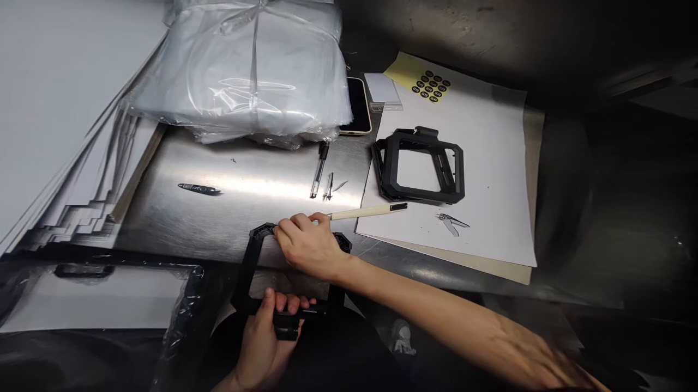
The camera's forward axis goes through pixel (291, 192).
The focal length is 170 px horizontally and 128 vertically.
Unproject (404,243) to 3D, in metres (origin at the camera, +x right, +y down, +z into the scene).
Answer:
(0.177, 0.107, 0.270)

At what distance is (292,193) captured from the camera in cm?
26.3

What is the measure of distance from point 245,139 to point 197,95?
0.092m

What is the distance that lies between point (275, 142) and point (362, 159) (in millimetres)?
150

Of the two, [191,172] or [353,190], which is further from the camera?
[353,190]

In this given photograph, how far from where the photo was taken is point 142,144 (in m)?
0.222

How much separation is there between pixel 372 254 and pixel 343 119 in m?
0.262

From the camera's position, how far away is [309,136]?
0.245 meters

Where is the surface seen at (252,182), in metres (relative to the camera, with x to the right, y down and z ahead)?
(-0.059, -0.020, 0.259)

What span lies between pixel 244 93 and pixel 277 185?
15.4 centimetres

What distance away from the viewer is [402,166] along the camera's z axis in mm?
435

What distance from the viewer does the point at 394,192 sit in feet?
0.852

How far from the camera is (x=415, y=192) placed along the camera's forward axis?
26.2cm

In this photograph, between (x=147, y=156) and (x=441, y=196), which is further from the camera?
(x=441, y=196)

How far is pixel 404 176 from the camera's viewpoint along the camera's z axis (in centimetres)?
40.5

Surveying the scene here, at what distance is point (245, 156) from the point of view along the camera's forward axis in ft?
0.874

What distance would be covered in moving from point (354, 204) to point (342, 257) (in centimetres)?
11.0

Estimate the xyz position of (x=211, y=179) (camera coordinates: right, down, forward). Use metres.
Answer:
(-0.118, -0.026, 0.252)

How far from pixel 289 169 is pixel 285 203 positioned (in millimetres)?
72

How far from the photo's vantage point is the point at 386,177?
25.8cm
